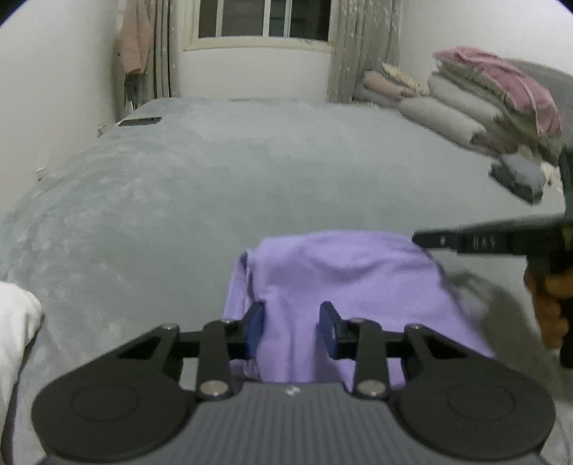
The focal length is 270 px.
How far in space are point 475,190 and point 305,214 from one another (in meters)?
0.446

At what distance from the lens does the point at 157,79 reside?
68.72 inches

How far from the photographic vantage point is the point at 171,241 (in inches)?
10.74

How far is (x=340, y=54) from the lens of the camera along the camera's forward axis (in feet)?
6.592

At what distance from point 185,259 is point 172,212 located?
10.1cm

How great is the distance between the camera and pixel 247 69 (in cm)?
205.4

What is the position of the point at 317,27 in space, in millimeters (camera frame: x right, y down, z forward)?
(256, -2252, 2039)

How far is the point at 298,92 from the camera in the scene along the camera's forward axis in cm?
229.1

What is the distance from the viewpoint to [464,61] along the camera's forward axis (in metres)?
0.857

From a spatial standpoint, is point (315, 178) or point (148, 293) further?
point (315, 178)

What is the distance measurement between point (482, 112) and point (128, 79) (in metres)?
2.478

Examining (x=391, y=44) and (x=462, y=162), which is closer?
(x=462, y=162)

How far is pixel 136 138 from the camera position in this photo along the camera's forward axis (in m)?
0.619

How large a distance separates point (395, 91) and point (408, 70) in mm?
715

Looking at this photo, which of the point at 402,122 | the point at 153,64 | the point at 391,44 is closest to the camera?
the point at 402,122

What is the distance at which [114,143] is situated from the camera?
0.572 meters

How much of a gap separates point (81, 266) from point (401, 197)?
18.14 inches

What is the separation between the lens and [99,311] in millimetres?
186

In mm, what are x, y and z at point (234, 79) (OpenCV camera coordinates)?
(-539, -1556, 2082)

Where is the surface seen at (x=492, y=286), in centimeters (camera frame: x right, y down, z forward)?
(24.0, 4.7, 25.1)

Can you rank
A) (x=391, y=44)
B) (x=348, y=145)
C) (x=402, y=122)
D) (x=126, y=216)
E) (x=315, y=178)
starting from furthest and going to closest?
(x=391, y=44)
(x=402, y=122)
(x=348, y=145)
(x=315, y=178)
(x=126, y=216)

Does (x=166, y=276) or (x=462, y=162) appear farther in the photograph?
(x=462, y=162)

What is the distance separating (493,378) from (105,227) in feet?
1.235
